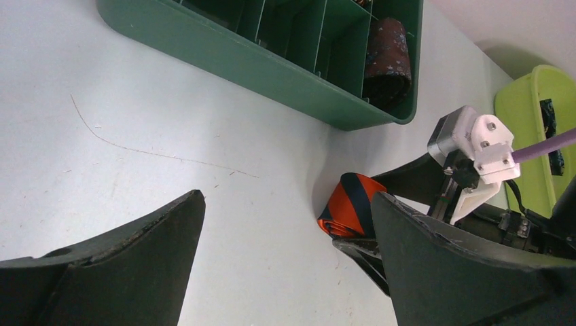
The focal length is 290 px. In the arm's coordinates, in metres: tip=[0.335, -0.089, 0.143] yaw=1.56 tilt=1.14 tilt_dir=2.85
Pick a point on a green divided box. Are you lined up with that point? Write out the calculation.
Green divided box: at (284, 47)
Spot straight below the gripper: (207, 205)
Gap right in the picture ~ 0.077 m
Gap up in the picture ~ 0.179 m
Picture right, in the arm's axes = (cos(yaw), sin(yaw)) = (cos(1.56), sin(1.56)) = (0.011, 1.000)
Picture up, in the arm's axes = (-sin(yaw), cos(yaw)) = (-1.000, 0.011)
Move = gap right * picture right + gap up * picture up = 0.077 * (0.011, 1.000) + 0.179 * (-1.000, 0.011) = (-0.178, 0.079) m
New position = tip + move = (0.335, -0.089) + (-0.178, 0.079) = (0.157, -0.010) m
Length of the move = sqrt((-0.178)**2 + 0.079**2) = 0.195 m
Lined up (within 0.02 m)? 0.195 >= 0.02, so no
